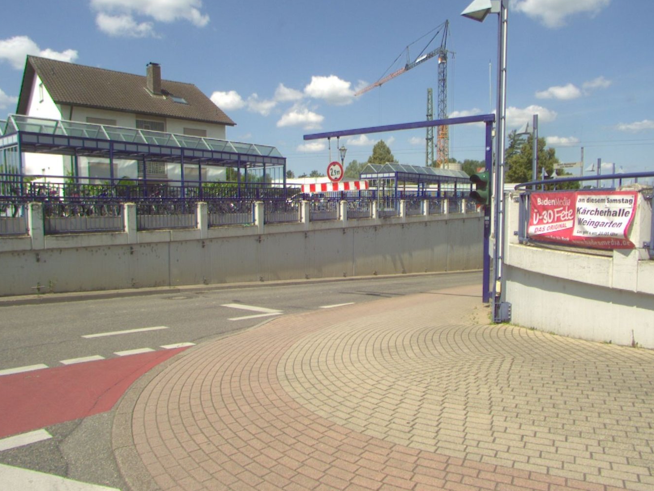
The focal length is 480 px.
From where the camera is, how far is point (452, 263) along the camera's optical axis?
30845 mm

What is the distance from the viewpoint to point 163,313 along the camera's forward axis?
1087 centimetres

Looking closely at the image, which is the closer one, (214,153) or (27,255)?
(27,255)

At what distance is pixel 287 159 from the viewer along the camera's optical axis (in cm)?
2268

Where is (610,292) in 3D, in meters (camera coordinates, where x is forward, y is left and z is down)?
(5.91, -3.46, 0.55)

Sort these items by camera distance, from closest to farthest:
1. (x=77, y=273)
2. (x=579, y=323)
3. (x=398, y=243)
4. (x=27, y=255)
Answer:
1. (x=579, y=323)
2. (x=27, y=255)
3. (x=77, y=273)
4. (x=398, y=243)

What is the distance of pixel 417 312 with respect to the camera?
36.1ft

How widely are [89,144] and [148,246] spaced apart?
160 inches

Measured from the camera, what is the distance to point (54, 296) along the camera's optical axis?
12.4 m

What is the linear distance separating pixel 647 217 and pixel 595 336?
1.58m

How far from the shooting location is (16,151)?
14522 millimetres

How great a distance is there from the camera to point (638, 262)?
5475 mm

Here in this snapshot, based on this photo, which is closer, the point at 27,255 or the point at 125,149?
the point at 27,255

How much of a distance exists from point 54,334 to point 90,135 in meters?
9.86

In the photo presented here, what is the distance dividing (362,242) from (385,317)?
1353 cm

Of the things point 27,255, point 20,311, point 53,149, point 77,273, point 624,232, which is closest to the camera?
point 624,232

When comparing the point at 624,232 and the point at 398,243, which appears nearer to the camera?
the point at 624,232

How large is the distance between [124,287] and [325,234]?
30.4ft

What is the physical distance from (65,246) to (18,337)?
5673 mm

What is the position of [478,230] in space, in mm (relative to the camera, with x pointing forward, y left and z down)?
(33805, -10626, -1013)

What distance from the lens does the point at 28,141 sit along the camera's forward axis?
14404mm

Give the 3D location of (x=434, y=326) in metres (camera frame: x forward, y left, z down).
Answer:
(8.39, -1.88, 1.36)

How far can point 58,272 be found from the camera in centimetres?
1283
